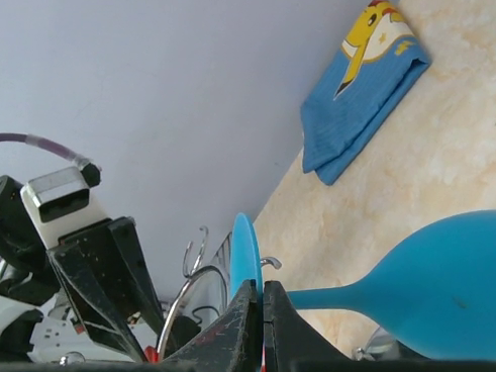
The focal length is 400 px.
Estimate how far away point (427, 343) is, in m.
0.147
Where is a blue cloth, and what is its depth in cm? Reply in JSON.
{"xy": [340, 121], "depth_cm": 62.0}
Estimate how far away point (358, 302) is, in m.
0.153
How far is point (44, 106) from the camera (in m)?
0.693
